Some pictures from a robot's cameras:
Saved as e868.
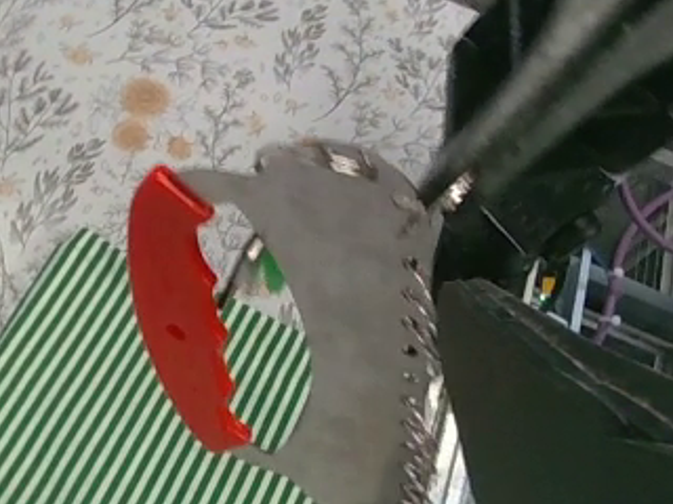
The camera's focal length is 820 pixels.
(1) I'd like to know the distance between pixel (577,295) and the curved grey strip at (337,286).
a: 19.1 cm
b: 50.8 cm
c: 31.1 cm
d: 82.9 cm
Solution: b
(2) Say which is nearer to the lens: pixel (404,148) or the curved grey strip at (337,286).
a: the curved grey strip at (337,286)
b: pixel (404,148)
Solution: a
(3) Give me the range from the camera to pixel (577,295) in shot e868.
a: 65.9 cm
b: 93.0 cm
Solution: a
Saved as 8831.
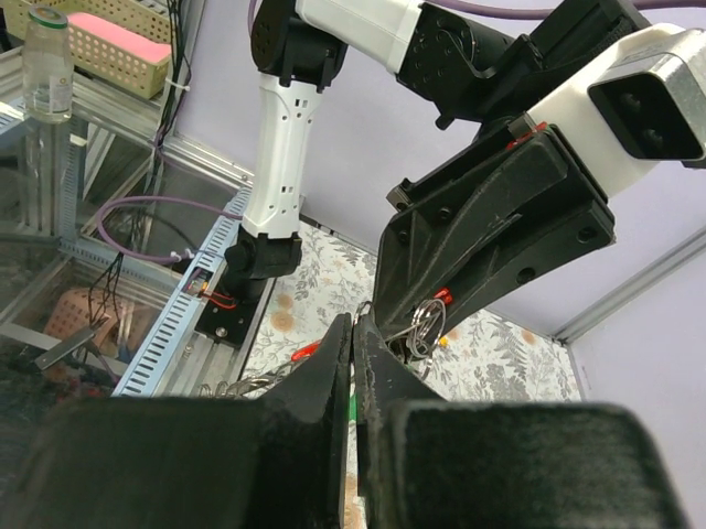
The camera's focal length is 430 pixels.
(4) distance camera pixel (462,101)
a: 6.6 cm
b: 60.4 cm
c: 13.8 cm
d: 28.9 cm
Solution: d
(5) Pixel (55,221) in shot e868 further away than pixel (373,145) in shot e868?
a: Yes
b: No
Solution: b
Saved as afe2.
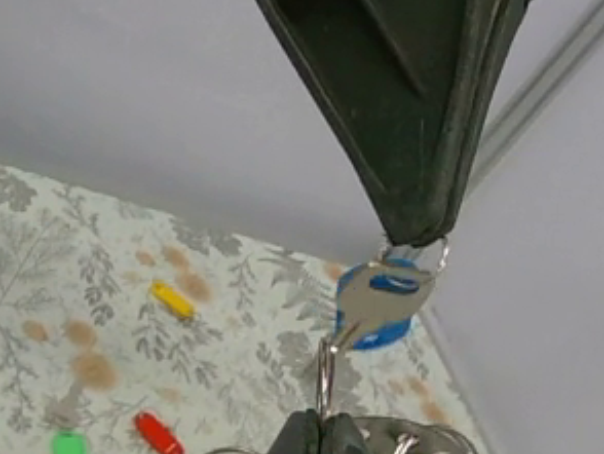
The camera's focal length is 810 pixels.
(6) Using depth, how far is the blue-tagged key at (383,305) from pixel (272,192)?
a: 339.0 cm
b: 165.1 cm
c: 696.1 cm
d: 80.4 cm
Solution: d
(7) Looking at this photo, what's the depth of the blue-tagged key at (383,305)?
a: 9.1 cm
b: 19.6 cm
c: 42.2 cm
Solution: b
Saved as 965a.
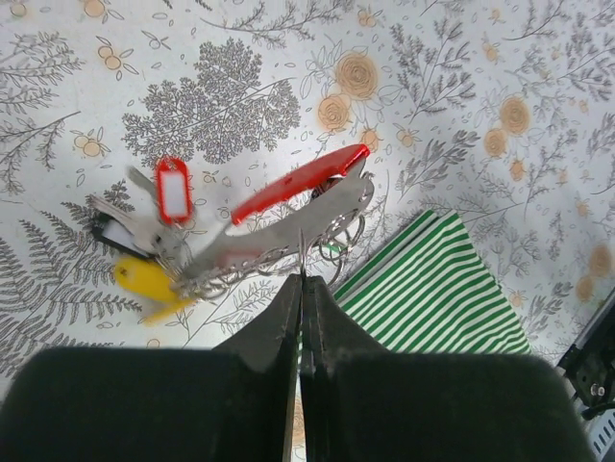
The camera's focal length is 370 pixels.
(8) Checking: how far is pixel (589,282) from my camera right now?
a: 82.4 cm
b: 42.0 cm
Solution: b
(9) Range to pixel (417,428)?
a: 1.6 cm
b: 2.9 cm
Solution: b
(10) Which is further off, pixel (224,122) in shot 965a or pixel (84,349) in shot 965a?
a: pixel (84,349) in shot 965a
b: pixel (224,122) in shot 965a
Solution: b
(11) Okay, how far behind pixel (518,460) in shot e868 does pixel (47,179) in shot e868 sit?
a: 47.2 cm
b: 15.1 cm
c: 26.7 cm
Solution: a
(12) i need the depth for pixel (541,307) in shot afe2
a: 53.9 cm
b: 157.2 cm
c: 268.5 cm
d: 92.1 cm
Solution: d
